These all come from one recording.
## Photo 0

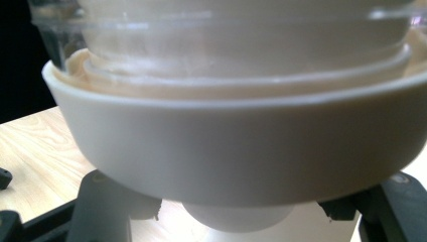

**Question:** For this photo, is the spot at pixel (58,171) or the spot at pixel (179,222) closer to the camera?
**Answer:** the spot at pixel (179,222)

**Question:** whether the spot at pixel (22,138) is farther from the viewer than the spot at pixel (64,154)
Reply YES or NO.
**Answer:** YES

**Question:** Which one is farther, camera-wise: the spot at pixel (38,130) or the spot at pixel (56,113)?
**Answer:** the spot at pixel (56,113)

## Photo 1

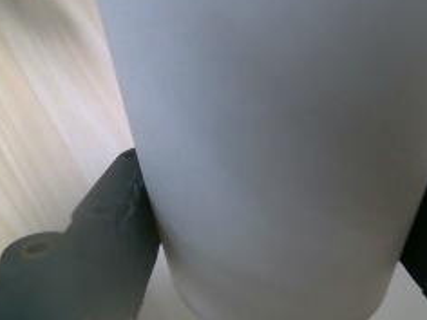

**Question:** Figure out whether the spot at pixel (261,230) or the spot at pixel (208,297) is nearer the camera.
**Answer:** the spot at pixel (261,230)

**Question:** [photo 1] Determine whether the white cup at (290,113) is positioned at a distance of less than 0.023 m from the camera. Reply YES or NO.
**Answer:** NO

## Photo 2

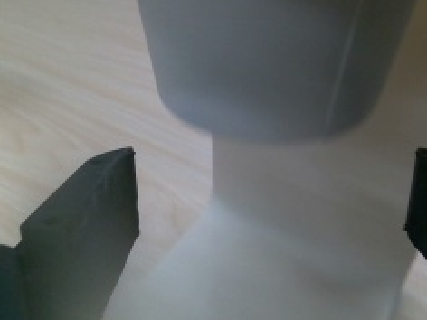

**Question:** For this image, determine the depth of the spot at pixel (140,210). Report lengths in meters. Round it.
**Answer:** 0.23 m

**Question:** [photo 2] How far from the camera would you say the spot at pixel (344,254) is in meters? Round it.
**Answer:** 0.18 m

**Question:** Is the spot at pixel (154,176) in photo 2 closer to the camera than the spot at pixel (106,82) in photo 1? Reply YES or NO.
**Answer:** NO

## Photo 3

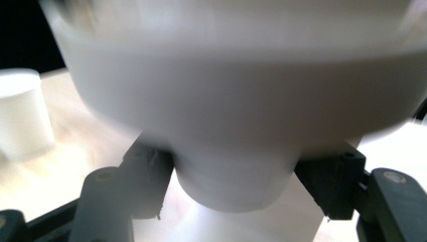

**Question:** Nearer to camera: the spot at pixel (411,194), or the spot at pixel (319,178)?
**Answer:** the spot at pixel (411,194)

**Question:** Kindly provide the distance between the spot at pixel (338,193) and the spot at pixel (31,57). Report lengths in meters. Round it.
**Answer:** 0.82 m

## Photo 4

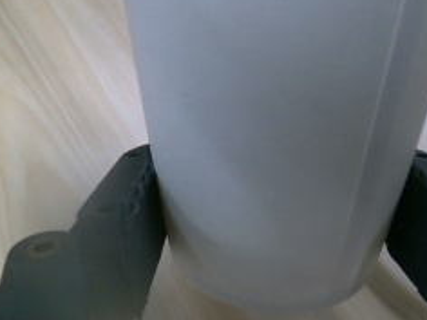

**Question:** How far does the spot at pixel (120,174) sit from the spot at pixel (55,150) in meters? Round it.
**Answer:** 0.08 m

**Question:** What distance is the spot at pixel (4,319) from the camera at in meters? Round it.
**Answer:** 0.05 m

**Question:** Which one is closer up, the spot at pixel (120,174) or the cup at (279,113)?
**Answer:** the cup at (279,113)

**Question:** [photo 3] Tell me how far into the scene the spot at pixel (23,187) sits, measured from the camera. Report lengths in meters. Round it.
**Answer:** 0.24 m

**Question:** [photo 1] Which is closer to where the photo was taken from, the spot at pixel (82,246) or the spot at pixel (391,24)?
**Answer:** the spot at pixel (391,24)

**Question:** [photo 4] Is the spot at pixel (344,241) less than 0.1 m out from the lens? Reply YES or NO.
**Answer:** YES

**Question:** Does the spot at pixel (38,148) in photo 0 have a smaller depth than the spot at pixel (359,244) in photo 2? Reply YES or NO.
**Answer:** NO

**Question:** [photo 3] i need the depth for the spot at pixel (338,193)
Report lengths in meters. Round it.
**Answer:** 0.07 m

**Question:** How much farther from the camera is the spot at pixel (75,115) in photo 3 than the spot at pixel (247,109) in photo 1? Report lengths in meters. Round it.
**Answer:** 0.32 m

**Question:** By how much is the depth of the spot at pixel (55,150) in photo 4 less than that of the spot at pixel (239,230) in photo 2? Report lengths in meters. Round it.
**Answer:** 0.05 m

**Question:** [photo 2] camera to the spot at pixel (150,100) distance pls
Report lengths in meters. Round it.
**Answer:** 0.33 m

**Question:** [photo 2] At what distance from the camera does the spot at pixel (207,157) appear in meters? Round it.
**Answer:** 0.27 m

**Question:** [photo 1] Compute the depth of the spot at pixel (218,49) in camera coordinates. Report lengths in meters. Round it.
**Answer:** 0.04 m

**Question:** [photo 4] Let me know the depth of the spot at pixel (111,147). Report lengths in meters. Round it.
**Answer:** 0.15 m

